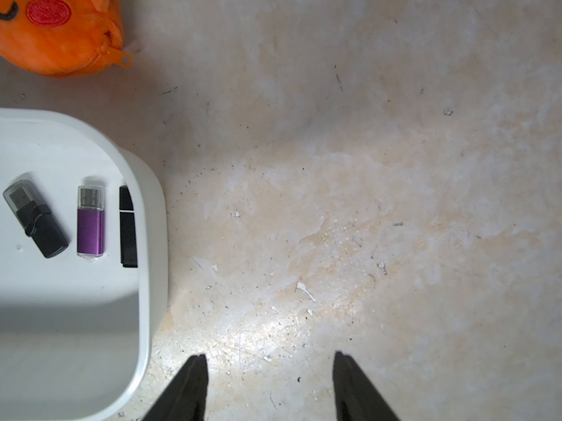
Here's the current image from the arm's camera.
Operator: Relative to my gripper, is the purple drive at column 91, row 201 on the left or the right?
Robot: left
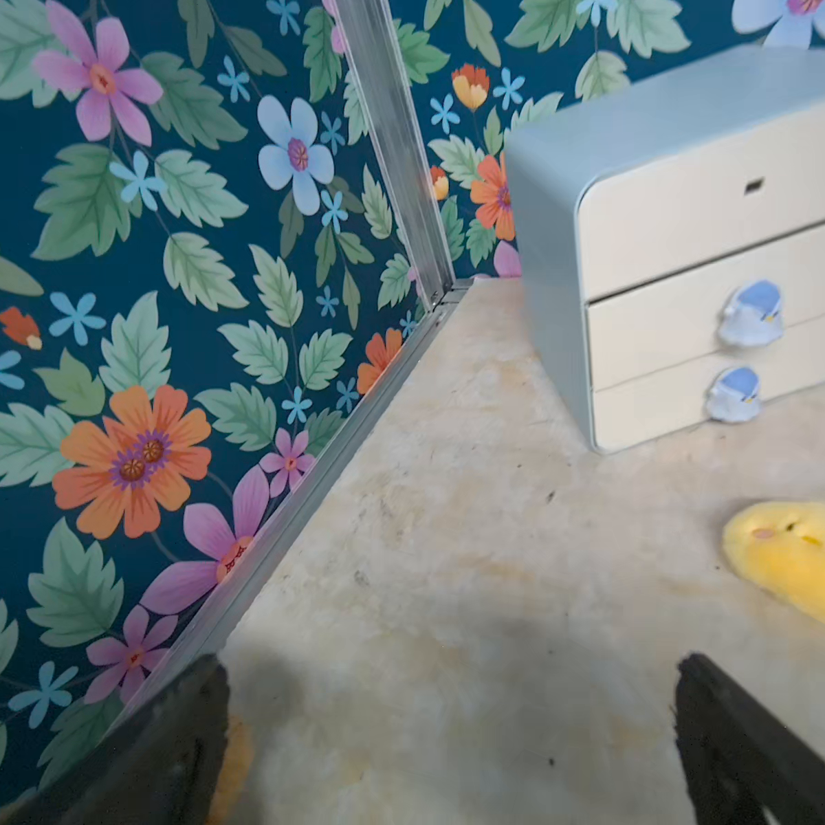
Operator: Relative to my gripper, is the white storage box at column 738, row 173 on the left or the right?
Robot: right
